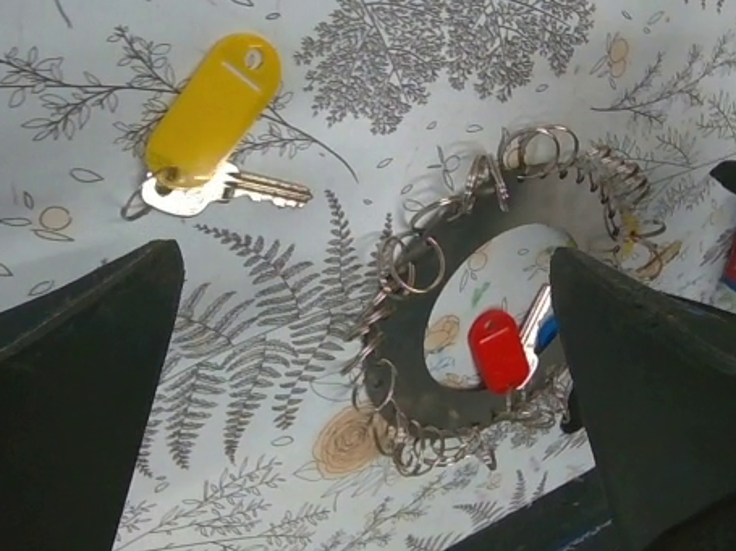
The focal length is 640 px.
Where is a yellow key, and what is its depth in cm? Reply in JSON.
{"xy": [232, 86], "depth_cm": 17.5}
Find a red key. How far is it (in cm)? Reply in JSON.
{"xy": [495, 341], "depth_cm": 28.2}
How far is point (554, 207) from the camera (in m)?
0.268
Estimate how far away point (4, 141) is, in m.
0.154
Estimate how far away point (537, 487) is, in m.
0.369
